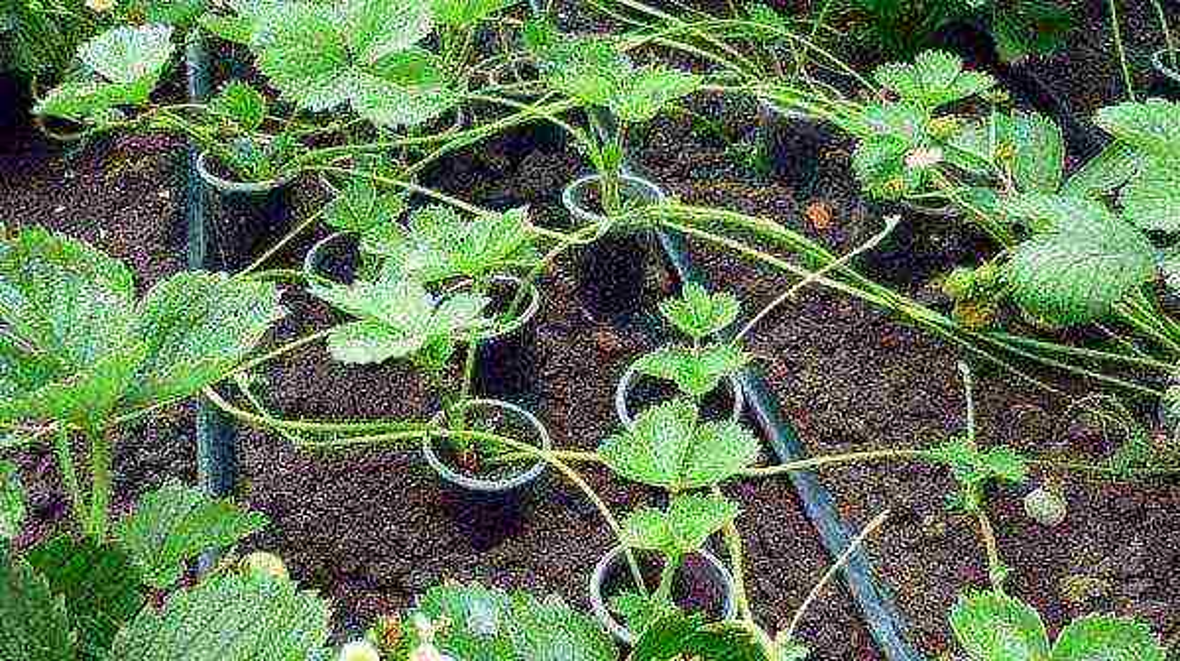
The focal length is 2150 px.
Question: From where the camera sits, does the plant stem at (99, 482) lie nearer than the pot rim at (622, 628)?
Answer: yes

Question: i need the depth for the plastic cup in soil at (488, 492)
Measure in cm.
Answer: 148.7 cm

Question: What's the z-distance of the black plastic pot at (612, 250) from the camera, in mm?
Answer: 1742 mm

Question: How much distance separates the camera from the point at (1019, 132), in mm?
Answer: 1610 mm

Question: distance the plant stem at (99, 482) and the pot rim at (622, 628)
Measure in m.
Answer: 0.414 m

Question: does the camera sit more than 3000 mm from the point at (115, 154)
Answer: no

